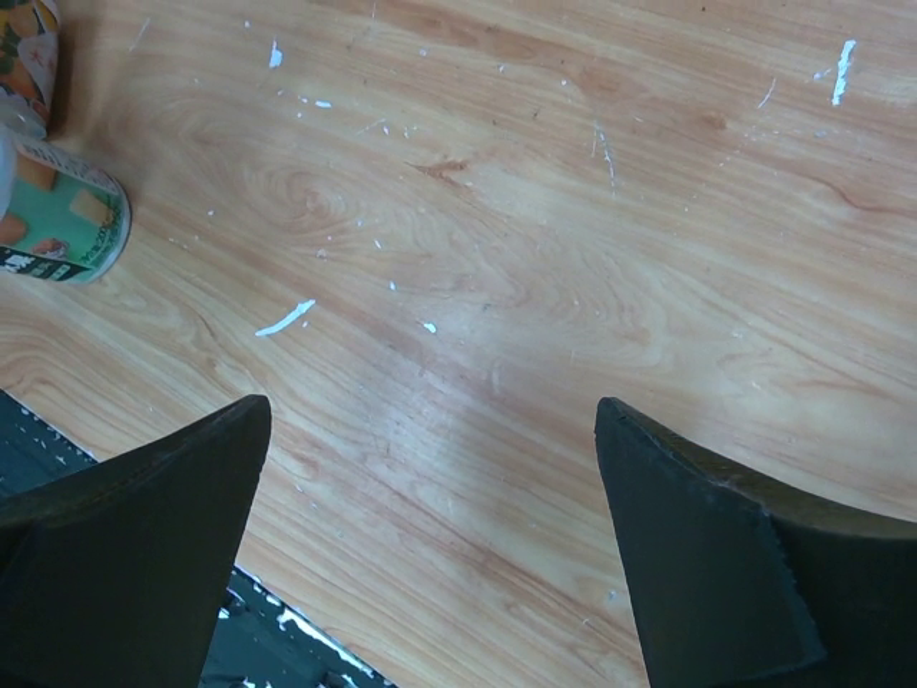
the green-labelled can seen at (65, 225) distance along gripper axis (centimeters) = 12.8
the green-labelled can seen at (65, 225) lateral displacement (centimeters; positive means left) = 17.7
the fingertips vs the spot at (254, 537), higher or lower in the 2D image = higher
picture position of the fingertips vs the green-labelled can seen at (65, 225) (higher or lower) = lower
